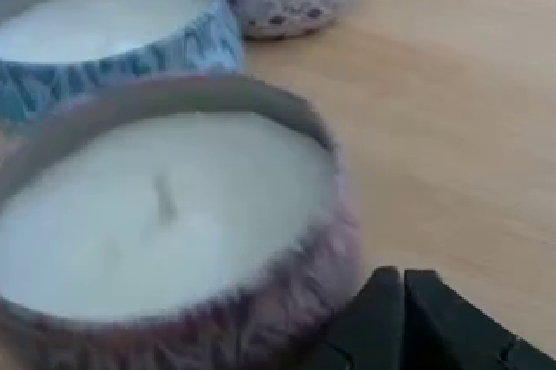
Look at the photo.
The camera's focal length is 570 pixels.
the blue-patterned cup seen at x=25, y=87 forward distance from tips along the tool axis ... 0.8 in
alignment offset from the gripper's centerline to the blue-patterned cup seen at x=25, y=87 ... left 3.1 in and up 1.5 in
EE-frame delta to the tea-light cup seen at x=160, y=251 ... left 1.6 in, up 0.7 in and back 0.6 in
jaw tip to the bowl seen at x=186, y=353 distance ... 1.9 in
